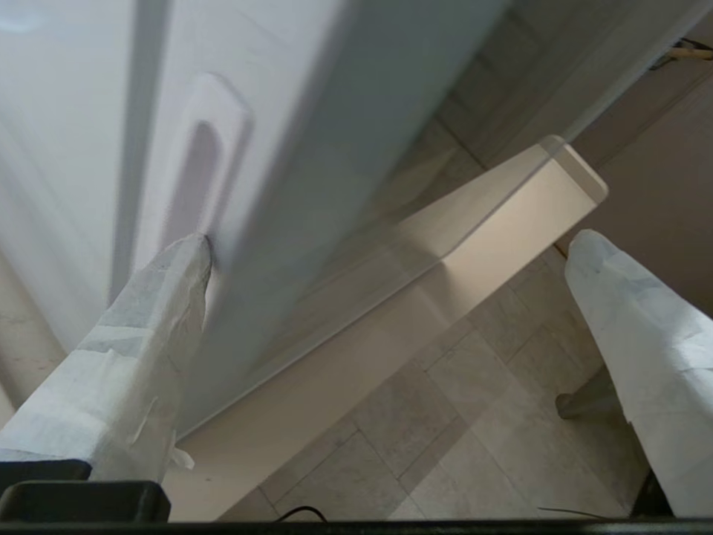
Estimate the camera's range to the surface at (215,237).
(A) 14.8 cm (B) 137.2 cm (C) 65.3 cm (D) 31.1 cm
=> (A)
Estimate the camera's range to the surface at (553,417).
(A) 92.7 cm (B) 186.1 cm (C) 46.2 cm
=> (B)
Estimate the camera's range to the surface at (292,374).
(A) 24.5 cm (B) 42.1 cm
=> (B)
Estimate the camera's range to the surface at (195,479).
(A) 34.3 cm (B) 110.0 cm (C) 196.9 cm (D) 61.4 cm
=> (A)
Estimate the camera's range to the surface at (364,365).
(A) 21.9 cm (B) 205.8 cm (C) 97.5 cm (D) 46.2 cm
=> (D)
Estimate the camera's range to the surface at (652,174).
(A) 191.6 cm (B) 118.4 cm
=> (A)
